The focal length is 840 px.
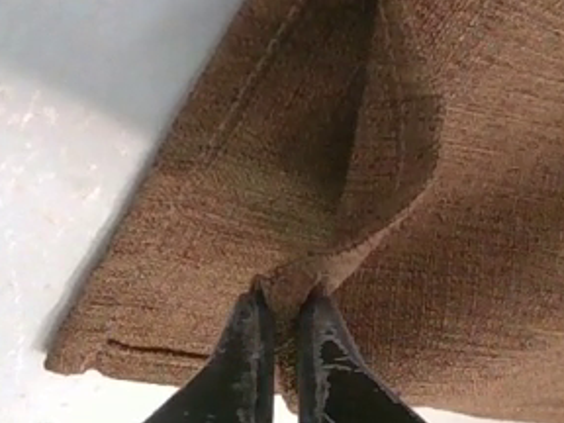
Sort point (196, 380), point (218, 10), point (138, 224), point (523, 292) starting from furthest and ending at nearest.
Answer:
point (523, 292) → point (138, 224) → point (218, 10) → point (196, 380)

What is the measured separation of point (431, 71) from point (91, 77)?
0.056m

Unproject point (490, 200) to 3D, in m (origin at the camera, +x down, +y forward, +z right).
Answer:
(-0.002, 0.169, 0.042)

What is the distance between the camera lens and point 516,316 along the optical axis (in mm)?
185

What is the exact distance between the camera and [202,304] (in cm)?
17.4

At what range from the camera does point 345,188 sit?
0.511 ft

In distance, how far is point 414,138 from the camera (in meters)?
0.143

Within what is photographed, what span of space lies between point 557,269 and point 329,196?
0.194 ft

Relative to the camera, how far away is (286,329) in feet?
0.415

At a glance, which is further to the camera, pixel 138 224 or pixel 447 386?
pixel 447 386

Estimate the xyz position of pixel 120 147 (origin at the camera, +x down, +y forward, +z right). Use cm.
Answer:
(-1.1, 14.8, -2.8)

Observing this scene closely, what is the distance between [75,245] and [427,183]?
67mm

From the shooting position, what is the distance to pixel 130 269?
0.165 m

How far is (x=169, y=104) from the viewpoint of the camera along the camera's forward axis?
0.476 ft

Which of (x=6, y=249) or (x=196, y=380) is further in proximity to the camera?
(x=6, y=249)

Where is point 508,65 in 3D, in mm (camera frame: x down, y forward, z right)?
(-26, 148, 40)

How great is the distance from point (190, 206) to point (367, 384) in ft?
0.223

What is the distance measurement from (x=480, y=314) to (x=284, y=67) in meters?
0.075

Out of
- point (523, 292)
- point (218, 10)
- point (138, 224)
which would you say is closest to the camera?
point (218, 10)

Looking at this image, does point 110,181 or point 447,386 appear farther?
point 447,386

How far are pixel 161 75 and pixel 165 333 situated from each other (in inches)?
2.45

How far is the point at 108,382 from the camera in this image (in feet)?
0.624

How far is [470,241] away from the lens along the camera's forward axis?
0.174 metres
